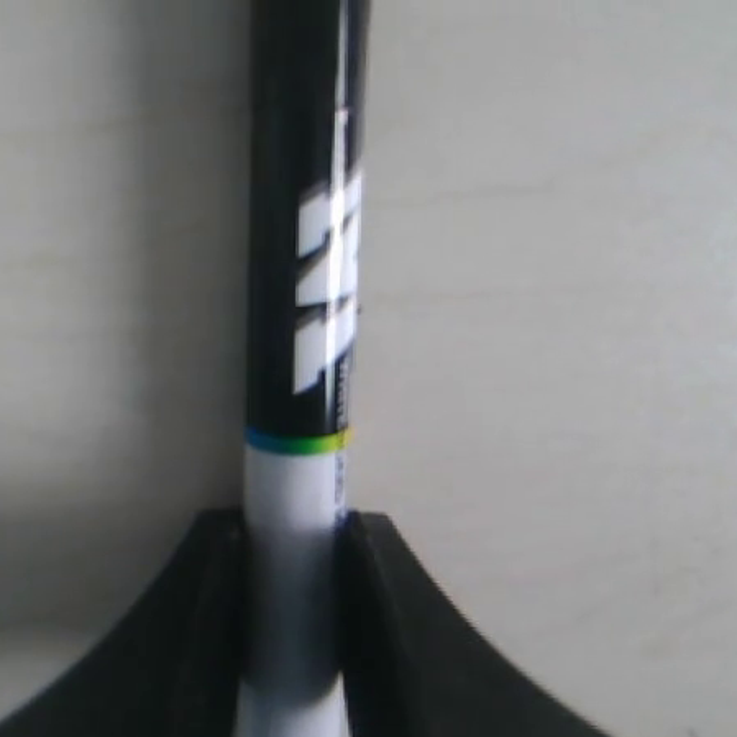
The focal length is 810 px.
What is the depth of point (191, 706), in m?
0.069
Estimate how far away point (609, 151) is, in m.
0.116
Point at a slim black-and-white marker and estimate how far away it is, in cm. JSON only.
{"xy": [307, 41], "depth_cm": 9.3}
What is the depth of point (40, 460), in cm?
11.3
